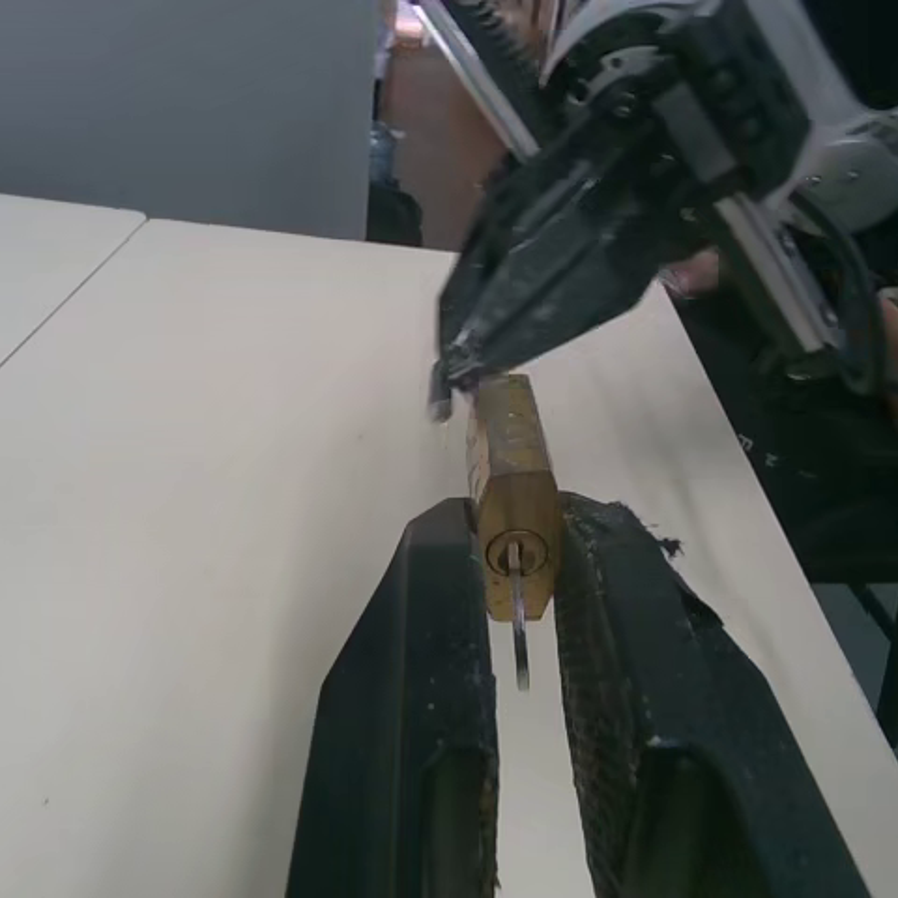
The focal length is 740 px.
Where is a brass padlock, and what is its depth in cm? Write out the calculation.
Location: (515, 489)
Opposite edges: (476, 508), (559, 495)
Span in pixels = √((559 - 476)² + (508 - 495)²) = 84 px
True span ≈ 1.1 cm
Distance = focal length · true span / span in pixels = 740 · 1.1 / 84 = 9.7 cm
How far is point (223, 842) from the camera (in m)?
0.20
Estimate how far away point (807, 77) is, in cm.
14.3
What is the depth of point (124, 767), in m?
0.22
